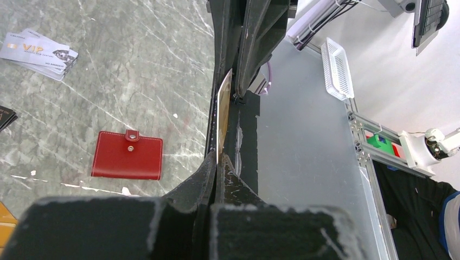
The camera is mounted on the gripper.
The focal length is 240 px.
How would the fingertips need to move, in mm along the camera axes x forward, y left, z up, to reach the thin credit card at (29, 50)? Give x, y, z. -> (240, 330, 154)
